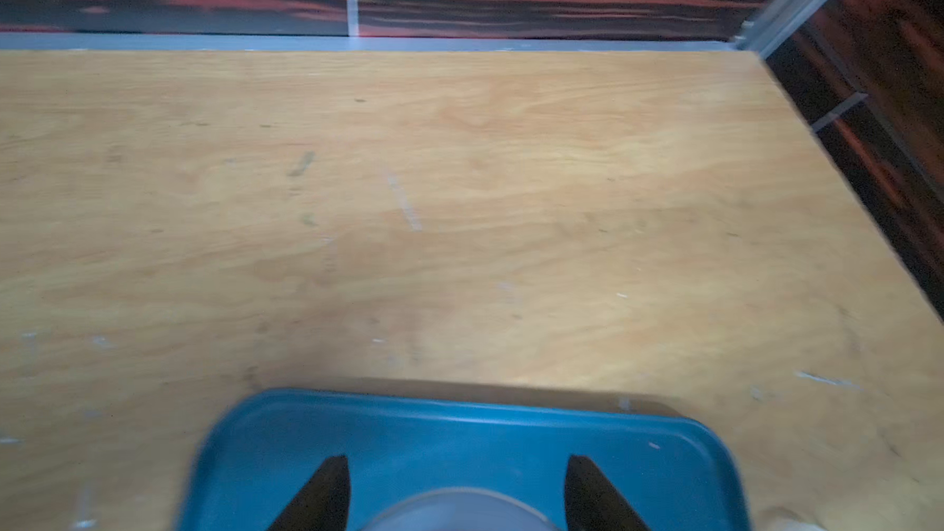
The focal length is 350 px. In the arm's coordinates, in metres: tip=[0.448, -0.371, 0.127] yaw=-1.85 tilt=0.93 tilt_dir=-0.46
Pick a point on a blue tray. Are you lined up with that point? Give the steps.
Blue tray: pixel (415, 447)
Where the gripper would land if lowered straight down: (404, 465)
Gap right in the picture ≈ 0.006 m
Gap up in the picture ≈ 0.008 m
Picture right, in the arm's axes = (cos(yaw), sin(yaw)) = (cos(-1.85), sin(-1.85)) = (-0.276, -0.961)
Picture up, in the arm's axes = (-sin(yaw), cos(yaw)) = (0.961, -0.276)
Move = gap right × picture right + gap up × picture up = 0.006 × (-0.276, -0.961) + 0.008 × (0.961, -0.276) = (0.006, -0.008) m
Goal = tip + move = (0.448, -0.371) + (0.006, -0.008) = (0.454, -0.379) m
Distance to move = √(0.006² + (-0.008)²) = 0.010 m
Lined up (within 0.02 m)? 0.010 < 0.02, so yes
